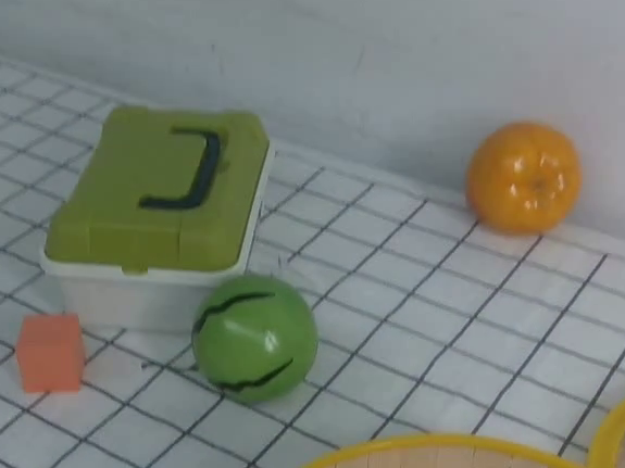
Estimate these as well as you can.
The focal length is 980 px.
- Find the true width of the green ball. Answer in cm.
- 6.9 cm
